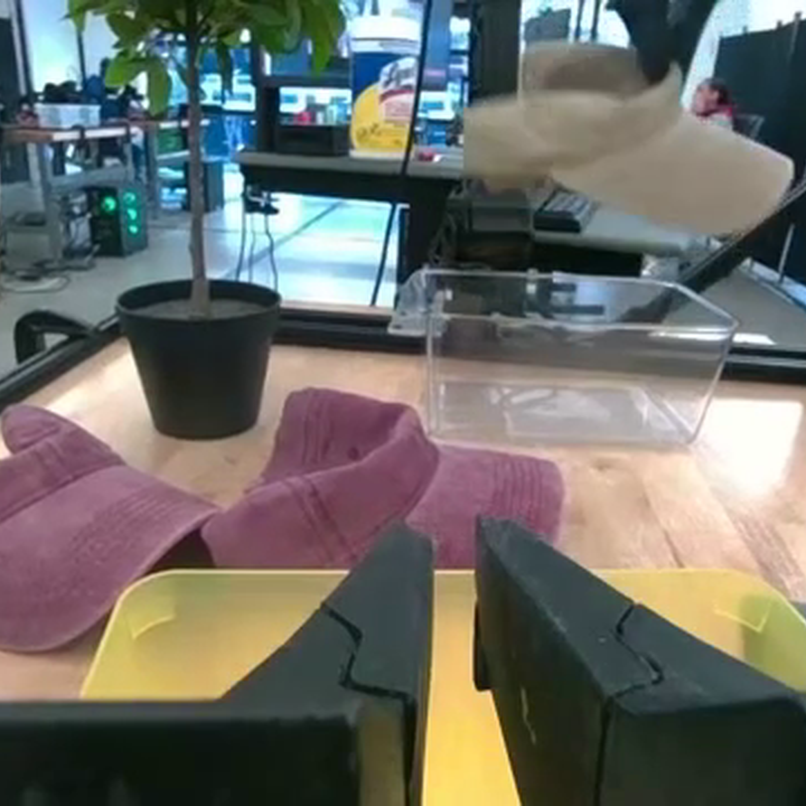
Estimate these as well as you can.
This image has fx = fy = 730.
**Question:** Sideways bump of the beige cap near (594, 130) with the gripper: trailing edge is right or left, camera view?
**Answer:** Left.

**Question:** Were the photo reflected across its horizontal midline, where would the yellow bin near (198, 625) end up, left or right?
**Answer:** Left.

